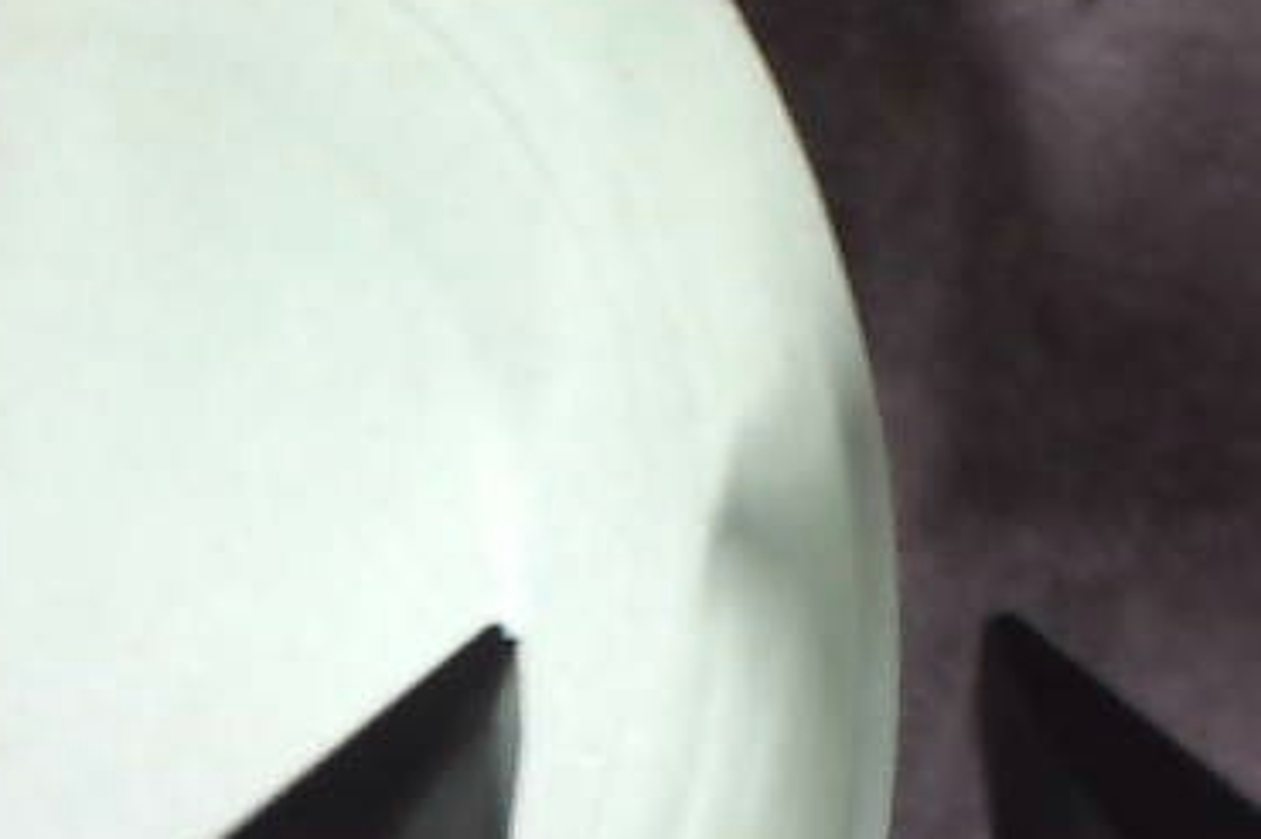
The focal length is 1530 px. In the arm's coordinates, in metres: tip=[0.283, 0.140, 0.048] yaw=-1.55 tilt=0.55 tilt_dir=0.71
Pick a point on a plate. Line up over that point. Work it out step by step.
Plate: pixel (233, 254)
Where the gripper would land: (788, 654)
Offset right in the picture ~ -0.064 m
Offset up in the picture ~ 0.035 m
Picture right, in the arm's axes = (cos(yaw), sin(yaw)) = (cos(-1.55), sin(-1.55)) = (0.021, -1.000)
Picture up, in the arm's axes = (-sin(yaw), cos(yaw)) = (1.000, 0.021)
Move = offset right * picture right + offset up * picture up = -0.064 * (0.021, -1.000) + 0.035 * (1.000, 0.021) = (0.034, 0.065) m
Goal = tip + move = (0.283, 0.140) + (0.034, 0.065) = (0.317, 0.205) m
Length of the move = sqrt(0.034**2 + 0.065**2) = 0.073 m
Lined up before the move (within 0.02 m)? 0.073 >= 0.02, so no
